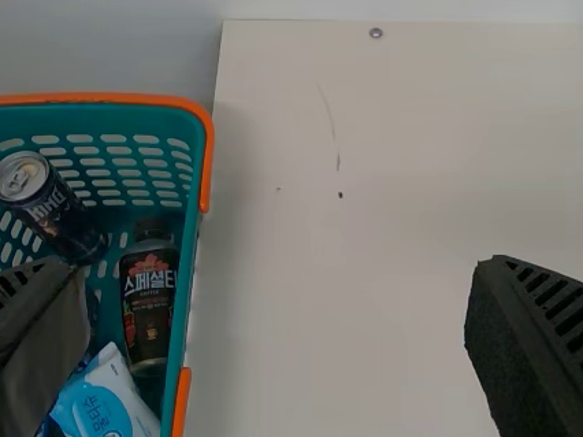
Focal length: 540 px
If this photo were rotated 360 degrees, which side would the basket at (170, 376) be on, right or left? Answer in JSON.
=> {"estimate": "left"}
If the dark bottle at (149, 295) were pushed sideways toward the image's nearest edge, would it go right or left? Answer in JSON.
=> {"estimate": "left"}
